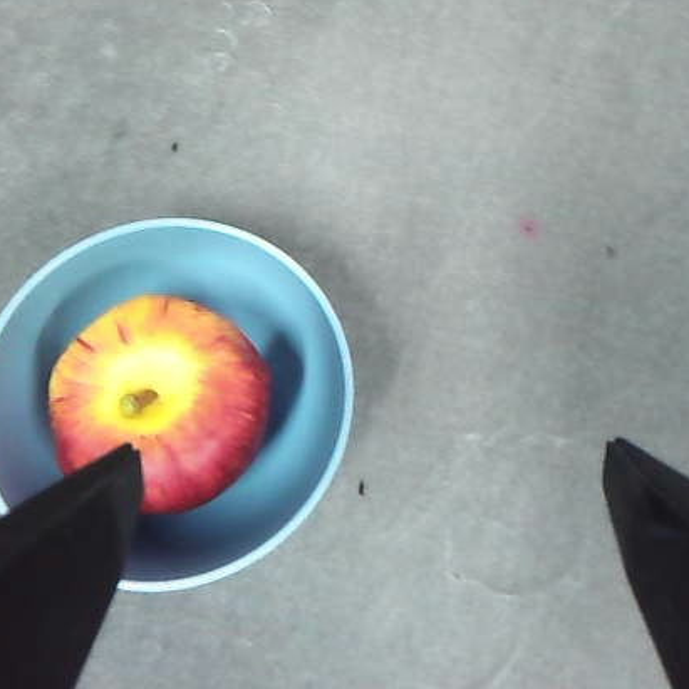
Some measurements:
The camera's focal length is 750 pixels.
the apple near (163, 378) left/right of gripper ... left
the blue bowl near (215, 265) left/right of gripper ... left
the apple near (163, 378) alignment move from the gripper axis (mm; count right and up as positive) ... (-67, -42)
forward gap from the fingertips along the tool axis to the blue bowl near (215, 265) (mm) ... 165
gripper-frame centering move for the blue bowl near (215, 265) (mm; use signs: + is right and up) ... (-60, -25)
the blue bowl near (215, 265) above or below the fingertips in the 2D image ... above
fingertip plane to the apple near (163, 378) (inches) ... 4.2
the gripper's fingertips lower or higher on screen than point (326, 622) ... higher
